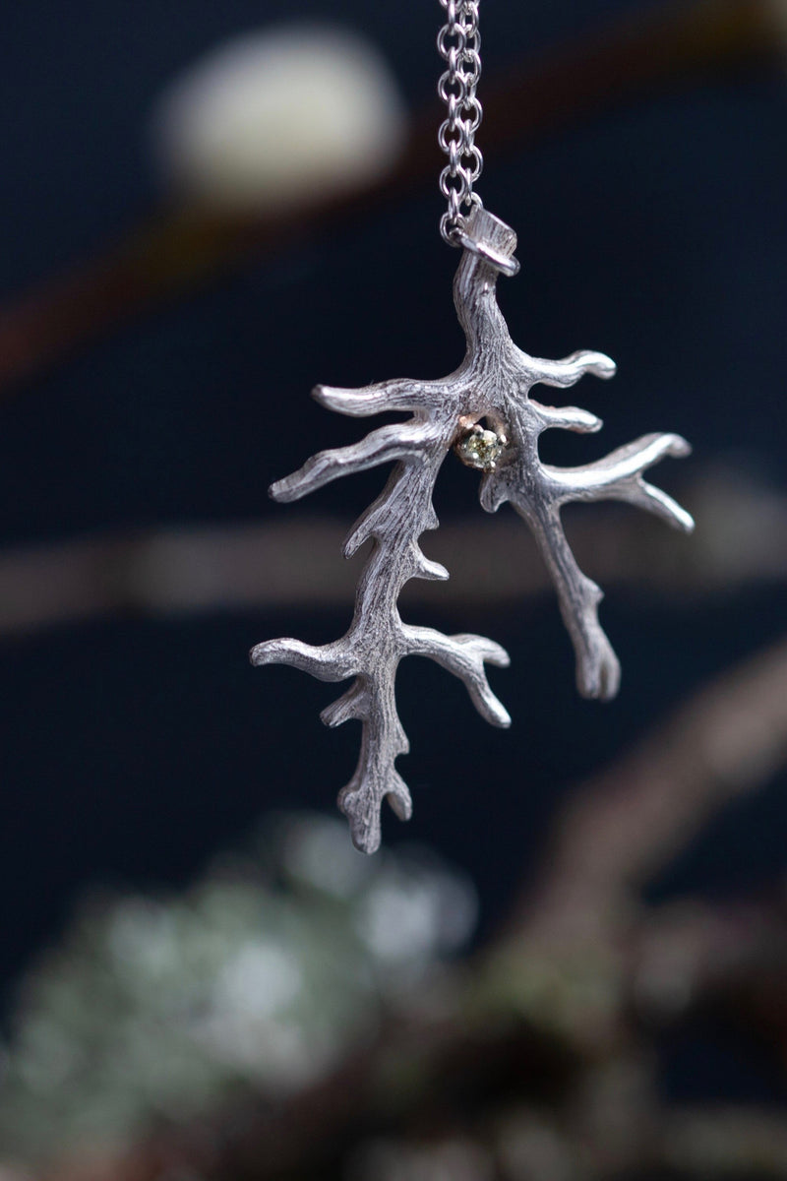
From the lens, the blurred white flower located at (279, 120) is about 7.0 inches away.
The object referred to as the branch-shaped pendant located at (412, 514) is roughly 1.4 inches long.
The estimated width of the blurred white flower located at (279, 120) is 0.6 inches.
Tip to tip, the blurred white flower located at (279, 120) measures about 0.9 inches.
